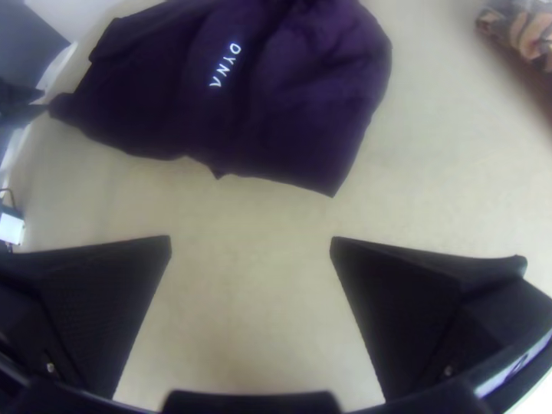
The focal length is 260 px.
the shirt located at (267, 116) depth (from camera) (mm): 172
3D dist the spot at (46, 126) to the shirt located at (267, 116) (mm): 605
est. distance the spot at (211, 307) to the spot at (410, 231) (mm): 152
the spot at (50, 119)–the spot at (423, 210) distance (mm): 705
